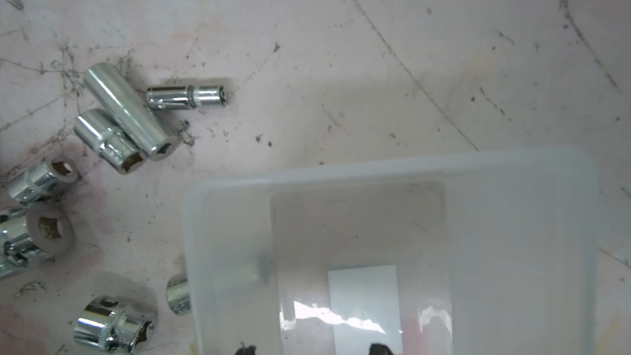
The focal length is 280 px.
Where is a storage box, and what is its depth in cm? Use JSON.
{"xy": [390, 163], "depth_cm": 14.5}
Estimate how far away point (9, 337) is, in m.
0.170
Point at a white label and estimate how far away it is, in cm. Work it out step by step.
Position in the image: (363, 308)
Edge pixels: (336, 314), (399, 308)
Size in pixels = sqrt((399 - 336)**2 + (314 - 308)**2) = 63 px
Actual size ~ 3.3 cm
Depth = focal length * actual size / size in pixels = 280 * 3.3 / 63 = 14.7 cm
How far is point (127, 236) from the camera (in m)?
0.159
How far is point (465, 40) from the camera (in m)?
0.137
